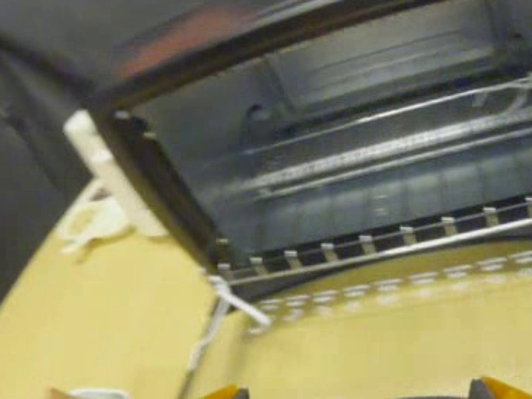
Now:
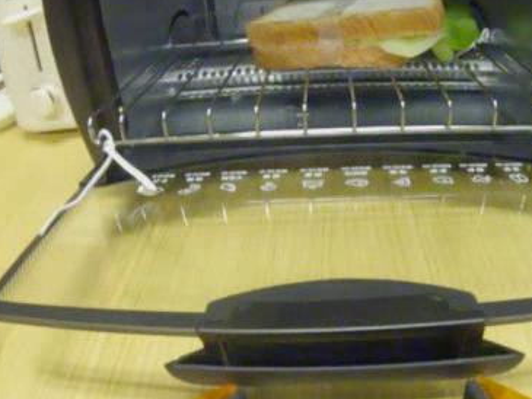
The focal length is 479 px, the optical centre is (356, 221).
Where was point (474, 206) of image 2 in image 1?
out of view
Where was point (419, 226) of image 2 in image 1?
[500, 299]
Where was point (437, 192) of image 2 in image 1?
[517, 256]
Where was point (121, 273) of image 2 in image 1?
[268, 373]
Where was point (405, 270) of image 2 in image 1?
[488, 348]
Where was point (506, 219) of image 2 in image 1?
out of view
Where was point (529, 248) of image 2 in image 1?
out of view
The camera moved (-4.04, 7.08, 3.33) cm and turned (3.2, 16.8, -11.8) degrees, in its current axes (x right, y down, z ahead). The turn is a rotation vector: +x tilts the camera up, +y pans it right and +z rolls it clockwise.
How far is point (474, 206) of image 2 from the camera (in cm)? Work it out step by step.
In image 1: out of view, so can't triangulate
Estimated depth ≈ 25.2 cm
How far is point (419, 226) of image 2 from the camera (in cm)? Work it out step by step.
In image 1: (500, 299)
Lens distortion: too large to triangulate
Estimated depth ≈ 23.5 cm
